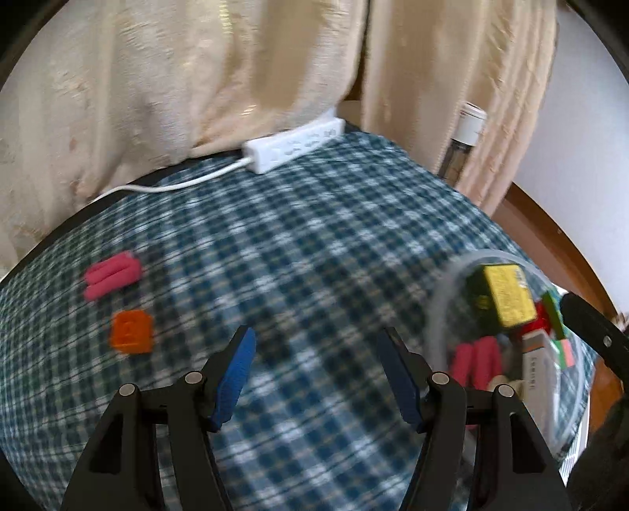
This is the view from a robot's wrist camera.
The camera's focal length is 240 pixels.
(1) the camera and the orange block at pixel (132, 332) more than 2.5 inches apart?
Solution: Yes.
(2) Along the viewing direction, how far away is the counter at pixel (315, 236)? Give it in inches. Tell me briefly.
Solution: I'd say 9.6 inches.
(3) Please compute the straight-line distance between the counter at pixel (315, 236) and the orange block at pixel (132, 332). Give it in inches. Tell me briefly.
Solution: Roughly 7.7 inches.
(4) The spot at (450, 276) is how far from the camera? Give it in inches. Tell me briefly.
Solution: It's 7.2 inches away.
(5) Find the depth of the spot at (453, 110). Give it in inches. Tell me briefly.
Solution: Maybe 13.9 inches.
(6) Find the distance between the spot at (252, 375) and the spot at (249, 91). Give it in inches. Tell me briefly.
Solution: 15.2 inches or so.
